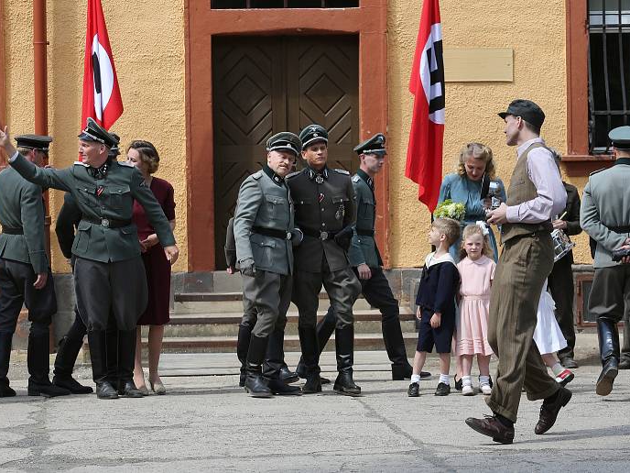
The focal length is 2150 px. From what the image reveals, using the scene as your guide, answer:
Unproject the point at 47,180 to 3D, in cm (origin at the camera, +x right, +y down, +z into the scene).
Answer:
(-183, -38, 1463)

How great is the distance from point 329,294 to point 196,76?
5.56 m

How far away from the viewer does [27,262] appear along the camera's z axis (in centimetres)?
1535

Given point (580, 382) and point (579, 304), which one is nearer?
point (580, 382)

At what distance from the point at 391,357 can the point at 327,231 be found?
59.7 inches

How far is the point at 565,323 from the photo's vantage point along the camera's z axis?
58.4ft

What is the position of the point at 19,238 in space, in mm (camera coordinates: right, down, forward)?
(-2114, 16, 15374)

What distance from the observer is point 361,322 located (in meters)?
19.4

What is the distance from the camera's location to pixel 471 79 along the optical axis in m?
20.6

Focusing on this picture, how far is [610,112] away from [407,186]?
7.10 ft

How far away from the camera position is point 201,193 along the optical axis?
808 inches

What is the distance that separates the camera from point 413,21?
2063cm

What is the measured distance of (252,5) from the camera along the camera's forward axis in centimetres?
2087

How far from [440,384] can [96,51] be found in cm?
597

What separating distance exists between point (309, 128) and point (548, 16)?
20.1 feet

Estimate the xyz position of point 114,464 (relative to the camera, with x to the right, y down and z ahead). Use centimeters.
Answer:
(-96, 109, 1025)

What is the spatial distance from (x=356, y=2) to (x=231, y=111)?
5.37ft

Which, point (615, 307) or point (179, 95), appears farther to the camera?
point (179, 95)

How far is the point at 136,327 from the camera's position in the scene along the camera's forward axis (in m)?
15.2

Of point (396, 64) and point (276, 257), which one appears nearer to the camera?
point (276, 257)

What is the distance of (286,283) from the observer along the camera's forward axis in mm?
15200
